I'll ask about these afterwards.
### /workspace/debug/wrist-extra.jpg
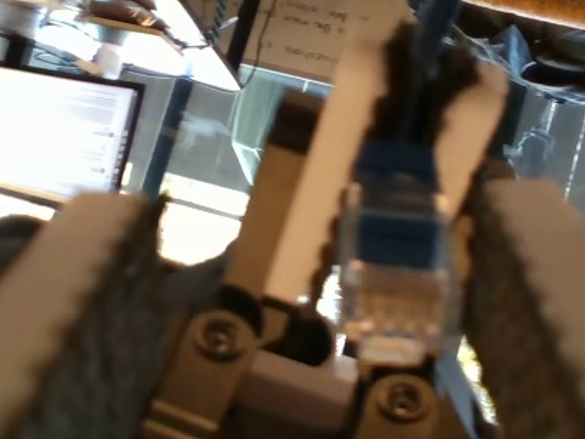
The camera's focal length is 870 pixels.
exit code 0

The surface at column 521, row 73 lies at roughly 192.7 cm from the camera.
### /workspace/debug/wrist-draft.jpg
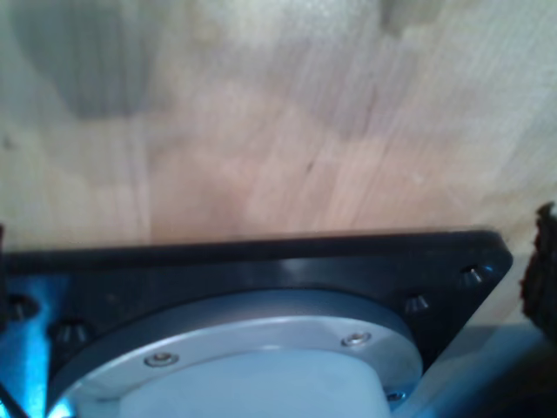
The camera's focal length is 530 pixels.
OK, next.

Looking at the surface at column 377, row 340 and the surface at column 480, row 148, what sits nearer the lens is the surface at column 480, row 148.
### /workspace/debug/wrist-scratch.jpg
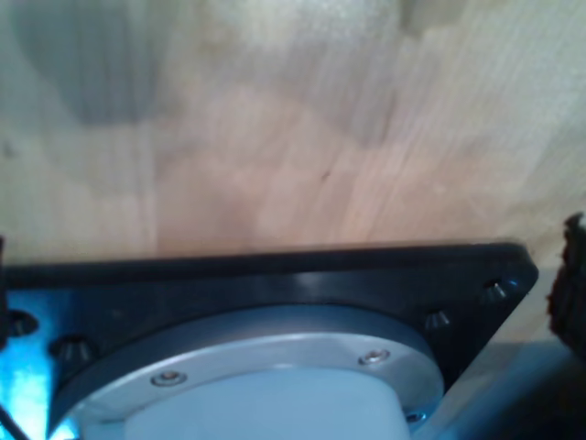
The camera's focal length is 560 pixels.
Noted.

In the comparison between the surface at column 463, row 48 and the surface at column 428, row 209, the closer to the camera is the surface at column 463, row 48.
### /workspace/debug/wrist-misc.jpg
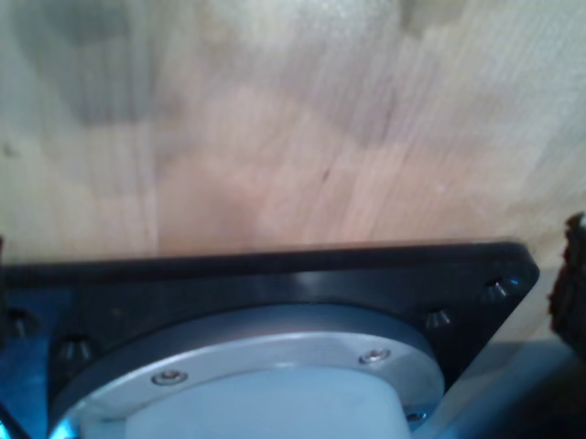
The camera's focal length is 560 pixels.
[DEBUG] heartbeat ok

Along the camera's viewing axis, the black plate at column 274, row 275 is 13.2 cm out.
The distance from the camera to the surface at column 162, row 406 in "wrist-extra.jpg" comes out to 11.9 cm.
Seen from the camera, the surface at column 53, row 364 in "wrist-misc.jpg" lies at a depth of 14.0 cm.
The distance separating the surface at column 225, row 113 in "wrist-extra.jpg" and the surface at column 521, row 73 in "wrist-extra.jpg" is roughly 122.5 cm.
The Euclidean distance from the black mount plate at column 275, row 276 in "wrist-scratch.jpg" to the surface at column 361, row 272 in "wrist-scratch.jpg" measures 2.1 cm.
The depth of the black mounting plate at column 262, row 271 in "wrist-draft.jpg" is 13.4 cm.
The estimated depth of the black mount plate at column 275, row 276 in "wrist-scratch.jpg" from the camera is 13.2 cm.
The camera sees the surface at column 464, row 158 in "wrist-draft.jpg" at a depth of 12.6 cm.
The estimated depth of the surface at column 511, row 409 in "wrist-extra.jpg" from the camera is 8.8 cm.
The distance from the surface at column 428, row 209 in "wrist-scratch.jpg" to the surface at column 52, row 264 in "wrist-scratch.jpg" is 8.6 cm.
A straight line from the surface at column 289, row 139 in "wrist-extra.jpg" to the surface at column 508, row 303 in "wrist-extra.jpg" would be 4.7 cm long.
